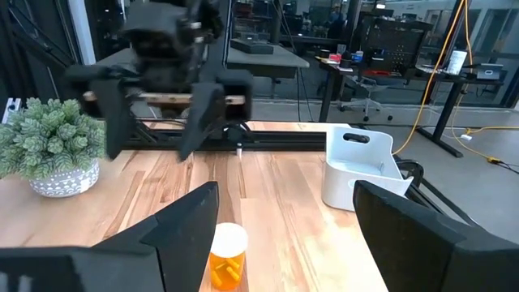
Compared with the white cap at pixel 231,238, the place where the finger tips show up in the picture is higher.
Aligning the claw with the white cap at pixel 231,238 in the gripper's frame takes 2 inches to the left and 6 inches down.
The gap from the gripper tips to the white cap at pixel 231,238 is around 8 inches.
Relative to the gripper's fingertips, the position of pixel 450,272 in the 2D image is lower.
